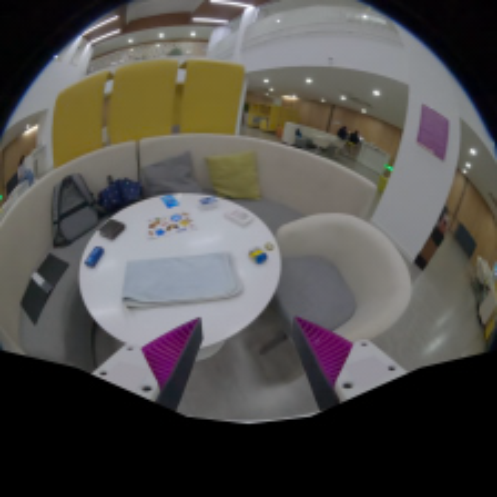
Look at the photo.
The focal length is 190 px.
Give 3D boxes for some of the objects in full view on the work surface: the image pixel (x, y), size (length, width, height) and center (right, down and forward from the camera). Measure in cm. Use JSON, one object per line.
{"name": "light blue folded towel", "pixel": [209, 276], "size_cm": [37.4, 18.5, 2.4], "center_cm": [-22.4, 9.5, 58.3]}
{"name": "blue and yellow object", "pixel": [258, 256], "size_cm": [6.2, 3.9, 3.1], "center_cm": [3.4, 3.2, 70.4]}

